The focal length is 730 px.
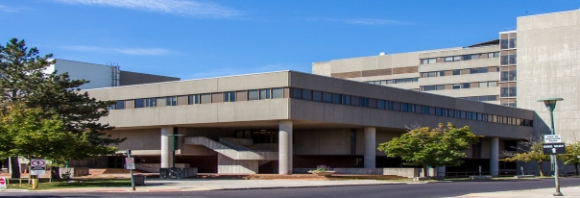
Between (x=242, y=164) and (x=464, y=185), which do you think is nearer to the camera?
(x=464, y=185)

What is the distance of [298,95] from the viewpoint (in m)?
63.4

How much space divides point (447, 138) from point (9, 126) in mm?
34097

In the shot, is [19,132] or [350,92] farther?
[350,92]

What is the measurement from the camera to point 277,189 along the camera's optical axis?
1595 inches

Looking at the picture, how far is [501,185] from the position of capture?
4792cm

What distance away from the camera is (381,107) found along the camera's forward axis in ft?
239

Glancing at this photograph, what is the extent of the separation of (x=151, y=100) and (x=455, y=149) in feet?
96.8

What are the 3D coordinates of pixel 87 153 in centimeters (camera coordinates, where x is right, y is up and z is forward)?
(-1413, -380, 5249)

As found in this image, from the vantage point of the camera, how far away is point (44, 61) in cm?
5958

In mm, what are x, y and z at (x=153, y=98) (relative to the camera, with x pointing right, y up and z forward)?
(-13173, 53, 71846)

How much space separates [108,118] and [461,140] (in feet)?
117

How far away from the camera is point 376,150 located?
7657 centimetres

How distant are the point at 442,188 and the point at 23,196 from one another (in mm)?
21570

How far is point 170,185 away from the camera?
4563 centimetres

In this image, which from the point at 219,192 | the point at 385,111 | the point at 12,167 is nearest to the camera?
the point at 219,192

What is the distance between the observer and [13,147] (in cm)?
4782

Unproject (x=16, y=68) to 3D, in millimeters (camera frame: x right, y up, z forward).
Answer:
(-21781, 2427, 60075)

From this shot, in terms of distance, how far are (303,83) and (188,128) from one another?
1474cm

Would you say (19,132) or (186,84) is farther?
(186,84)

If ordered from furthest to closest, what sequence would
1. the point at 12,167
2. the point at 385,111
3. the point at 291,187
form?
the point at 385,111 → the point at 12,167 → the point at 291,187

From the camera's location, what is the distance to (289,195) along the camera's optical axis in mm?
32126

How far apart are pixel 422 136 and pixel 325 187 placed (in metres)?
21.2
